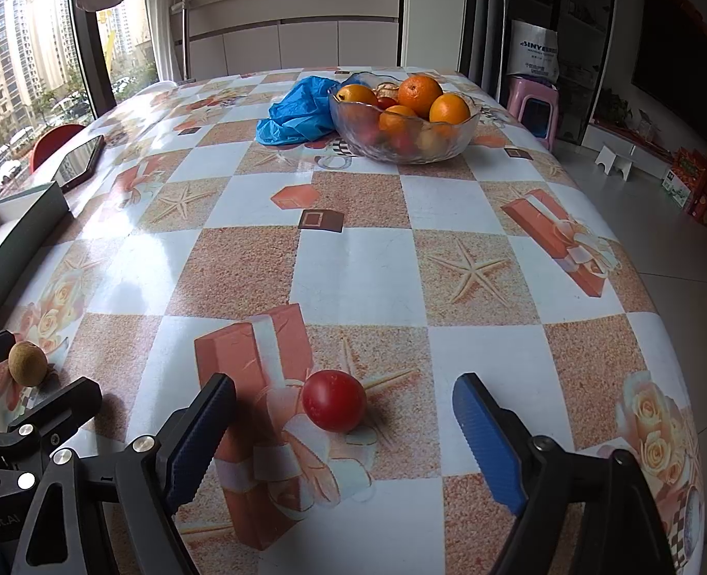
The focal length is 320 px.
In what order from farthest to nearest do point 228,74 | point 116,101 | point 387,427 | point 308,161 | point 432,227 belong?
point 228,74 → point 116,101 → point 308,161 → point 432,227 → point 387,427

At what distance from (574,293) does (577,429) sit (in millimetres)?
80

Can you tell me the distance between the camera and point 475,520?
0.084 metres

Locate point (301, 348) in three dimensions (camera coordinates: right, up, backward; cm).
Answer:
(-2.2, -2.6, -13.0)

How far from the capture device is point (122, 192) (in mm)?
219

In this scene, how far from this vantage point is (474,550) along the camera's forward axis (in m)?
0.076

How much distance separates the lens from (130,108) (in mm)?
441

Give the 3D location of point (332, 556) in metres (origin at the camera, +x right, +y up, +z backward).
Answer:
(-0.006, -0.089, -0.077)

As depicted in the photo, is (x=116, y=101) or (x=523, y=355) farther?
(x=116, y=101)

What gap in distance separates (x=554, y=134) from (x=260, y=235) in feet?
5.970

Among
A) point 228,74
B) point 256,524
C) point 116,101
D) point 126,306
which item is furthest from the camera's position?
point 228,74

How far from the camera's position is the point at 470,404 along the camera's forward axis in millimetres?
96

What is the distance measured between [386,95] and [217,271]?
216mm

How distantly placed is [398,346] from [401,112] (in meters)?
0.186

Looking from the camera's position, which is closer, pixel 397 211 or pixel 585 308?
pixel 585 308

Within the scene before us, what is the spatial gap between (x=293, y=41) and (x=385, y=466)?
167.2 centimetres

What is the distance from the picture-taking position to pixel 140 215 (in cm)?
19.4

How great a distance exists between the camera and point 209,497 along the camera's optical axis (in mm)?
87

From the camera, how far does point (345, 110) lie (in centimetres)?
20.2

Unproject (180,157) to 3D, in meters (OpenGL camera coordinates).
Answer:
(-0.164, 0.125, -0.252)

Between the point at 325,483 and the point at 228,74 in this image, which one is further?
the point at 228,74

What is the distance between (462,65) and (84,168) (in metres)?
1.510

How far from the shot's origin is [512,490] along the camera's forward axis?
58 millimetres
